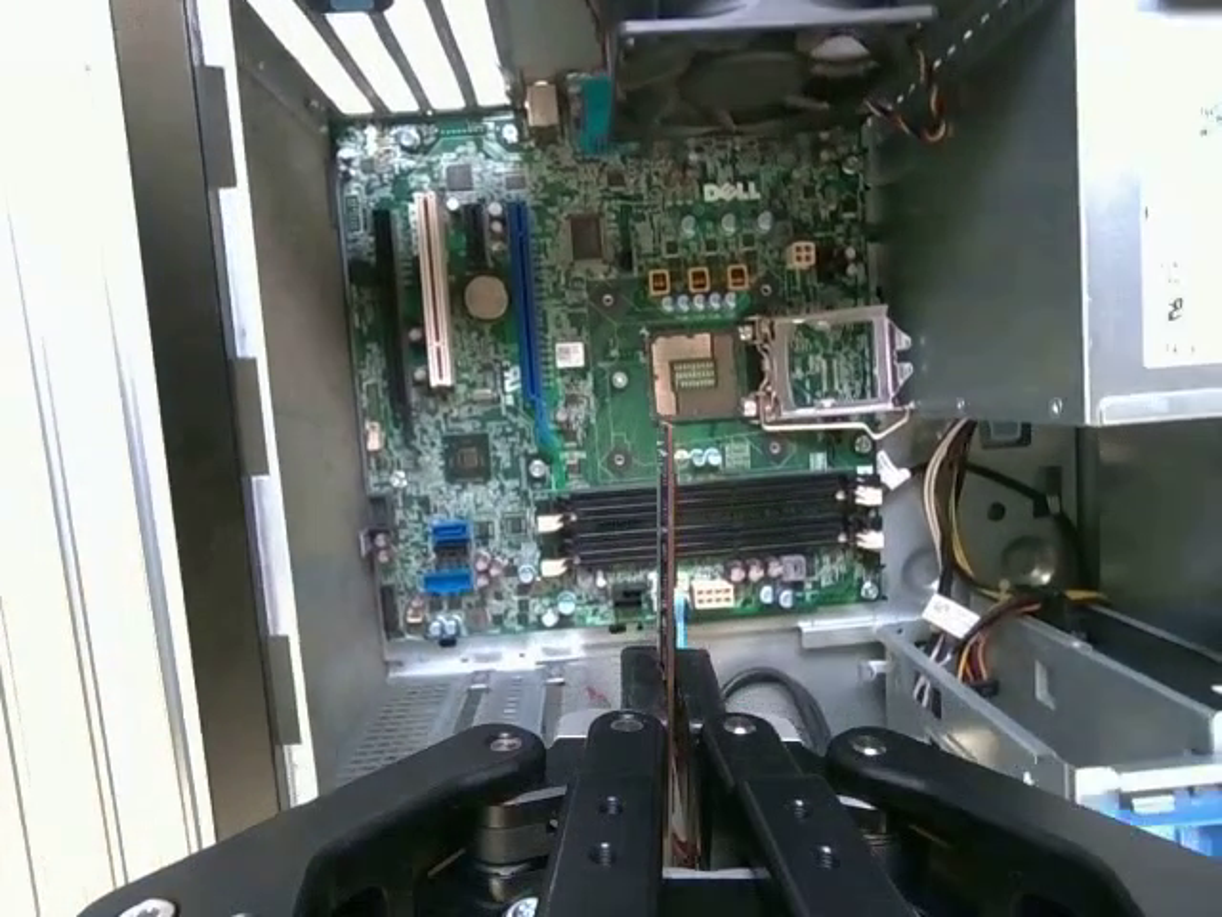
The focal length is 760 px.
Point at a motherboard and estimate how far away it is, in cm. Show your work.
Location: (558, 297)
Edge pixels: (601, 149), (633, 627)
Apparent size = sqrt((633 - 601)^2 + (627 - 149)^2) = 479 px
True size: about 22.8 cm
Distance from the camera = focal length * true size / apparent size = 760 * 22.8 / 479 = 36.2 cm
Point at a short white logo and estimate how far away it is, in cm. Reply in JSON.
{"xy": [736, 190], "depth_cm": 35.2}
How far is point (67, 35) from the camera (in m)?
0.344
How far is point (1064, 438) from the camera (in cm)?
37.9
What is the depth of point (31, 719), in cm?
37.5
